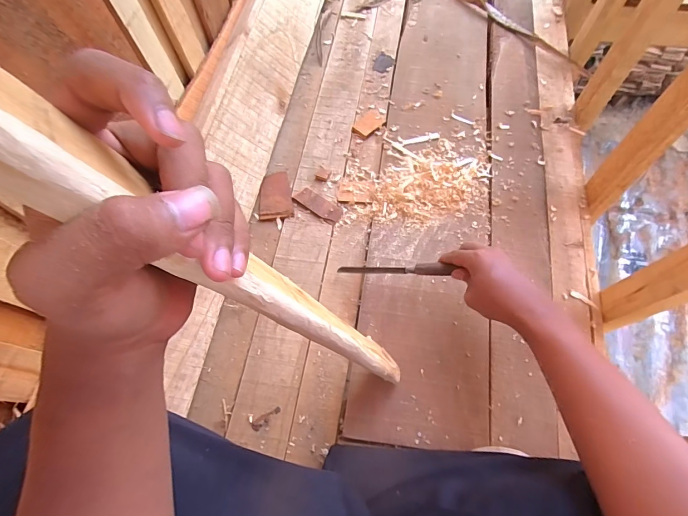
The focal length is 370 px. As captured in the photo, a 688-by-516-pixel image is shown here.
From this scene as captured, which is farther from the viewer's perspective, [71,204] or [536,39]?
[536,39]

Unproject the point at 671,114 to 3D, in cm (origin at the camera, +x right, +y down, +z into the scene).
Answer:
(42.0, -18.4, 46.9)

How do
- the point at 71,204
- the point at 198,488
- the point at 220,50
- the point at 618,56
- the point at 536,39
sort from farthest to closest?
the point at 536,39, the point at 220,50, the point at 618,56, the point at 198,488, the point at 71,204

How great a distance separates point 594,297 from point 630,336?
1.880 ft

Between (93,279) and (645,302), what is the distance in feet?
1.965

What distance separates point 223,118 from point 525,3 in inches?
30.80

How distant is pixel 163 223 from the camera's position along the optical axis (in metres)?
0.122

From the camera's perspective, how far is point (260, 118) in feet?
2.255

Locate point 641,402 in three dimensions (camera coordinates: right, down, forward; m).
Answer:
(0.247, 0.121, 0.304)

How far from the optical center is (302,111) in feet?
2.467

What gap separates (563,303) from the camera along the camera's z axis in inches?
21.86

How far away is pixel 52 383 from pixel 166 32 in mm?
611

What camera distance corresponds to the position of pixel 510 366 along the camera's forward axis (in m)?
0.525

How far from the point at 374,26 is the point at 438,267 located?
655 mm

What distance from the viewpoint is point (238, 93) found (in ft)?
2.194

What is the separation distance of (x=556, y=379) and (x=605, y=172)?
1.366 feet

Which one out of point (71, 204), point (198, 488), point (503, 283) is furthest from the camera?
point (503, 283)

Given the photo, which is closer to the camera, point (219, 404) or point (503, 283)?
point (503, 283)

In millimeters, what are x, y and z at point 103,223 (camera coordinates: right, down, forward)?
(-73, -10, 111)

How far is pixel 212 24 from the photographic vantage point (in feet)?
2.352

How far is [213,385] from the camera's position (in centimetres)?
52.9

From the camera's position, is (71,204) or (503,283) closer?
(71,204)

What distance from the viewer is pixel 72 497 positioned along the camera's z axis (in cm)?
18.4
